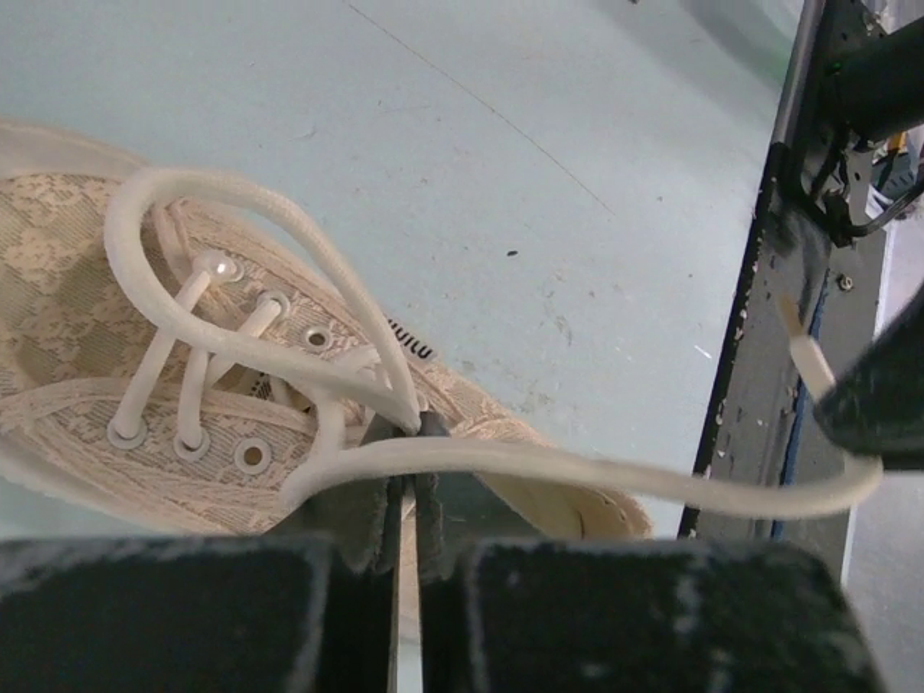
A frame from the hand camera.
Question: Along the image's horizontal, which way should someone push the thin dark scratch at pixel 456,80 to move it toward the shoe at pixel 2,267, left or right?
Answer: Left.

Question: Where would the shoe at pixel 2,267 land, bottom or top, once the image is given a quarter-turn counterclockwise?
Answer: Bottom.

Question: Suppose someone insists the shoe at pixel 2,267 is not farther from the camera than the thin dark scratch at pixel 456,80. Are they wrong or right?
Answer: Right.

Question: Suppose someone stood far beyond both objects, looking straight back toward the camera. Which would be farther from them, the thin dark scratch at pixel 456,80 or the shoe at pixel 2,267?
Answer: The shoe.

